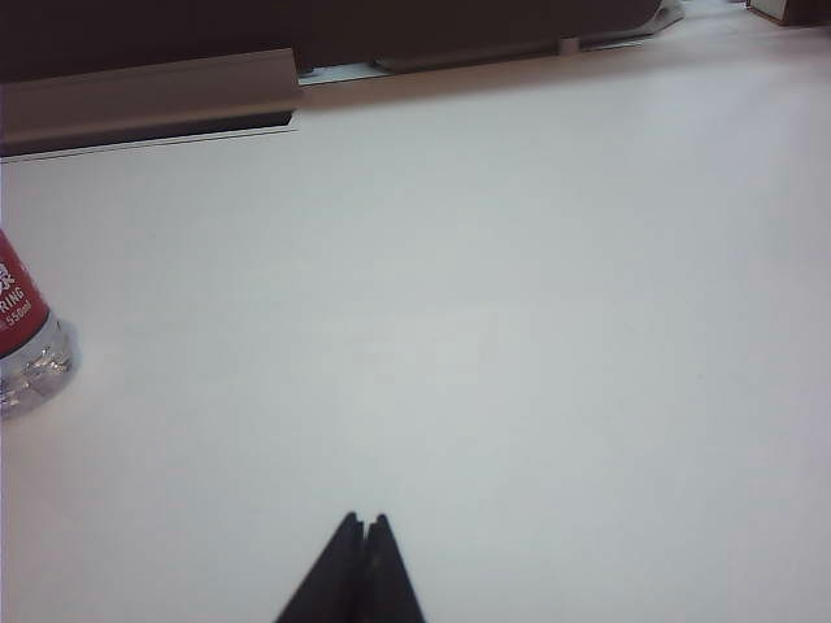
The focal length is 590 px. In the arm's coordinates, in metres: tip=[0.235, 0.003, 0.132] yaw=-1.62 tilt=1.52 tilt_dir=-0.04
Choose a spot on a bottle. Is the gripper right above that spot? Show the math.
Bottle: pixel (24, 340)
Spot straight below the gripper: below the picture
Gap right in the picture ~ -0.213 m
Gap up in the picture ~ 0.185 m
Picture right, in the arm's axes = (cos(yaw), sin(yaw)) = (cos(-1.62), sin(-1.62)) = (-0.049, -0.999)
Picture up, in the arm's axes = (-sin(yaw), cos(yaw)) = (0.999, -0.049)
Move = gap right * picture right + gap up * picture up = -0.213 * (-0.049, -0.999) + 0.185 * (0.999, -0.049) = (0.195, 0.204) m
Goal = tip + move = (0.235, 0.003) + (0.195, 0.204) = (0.430, 0.207) m
Distance to move = sqrt(0.195**2 + 0.204**2) = 0.282 m
Lined up (within 0.02 m)? 0.282 >= 0.02, so no
